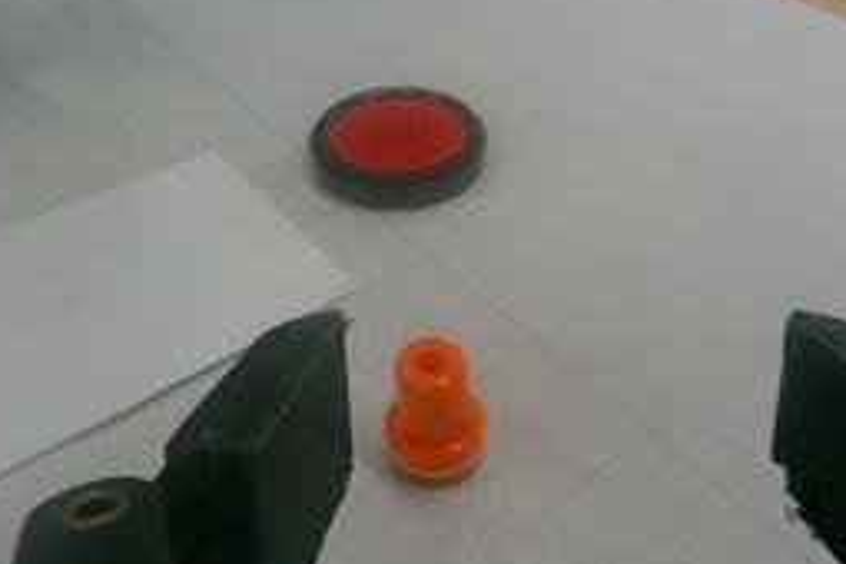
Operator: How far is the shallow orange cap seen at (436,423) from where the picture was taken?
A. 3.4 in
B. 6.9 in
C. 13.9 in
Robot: B
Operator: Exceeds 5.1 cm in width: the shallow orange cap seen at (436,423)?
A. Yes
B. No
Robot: B
